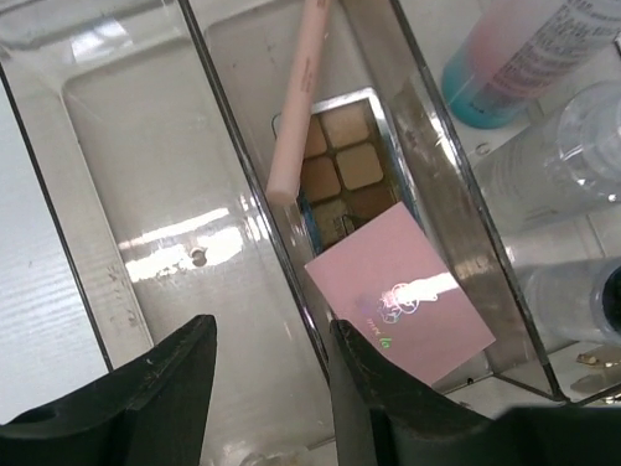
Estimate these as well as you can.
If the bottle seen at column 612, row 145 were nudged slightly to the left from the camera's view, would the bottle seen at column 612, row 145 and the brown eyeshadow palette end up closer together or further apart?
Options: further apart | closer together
closer together
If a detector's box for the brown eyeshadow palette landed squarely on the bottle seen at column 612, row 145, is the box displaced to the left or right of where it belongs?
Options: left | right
right
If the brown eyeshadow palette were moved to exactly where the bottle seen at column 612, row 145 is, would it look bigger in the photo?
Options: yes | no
yes
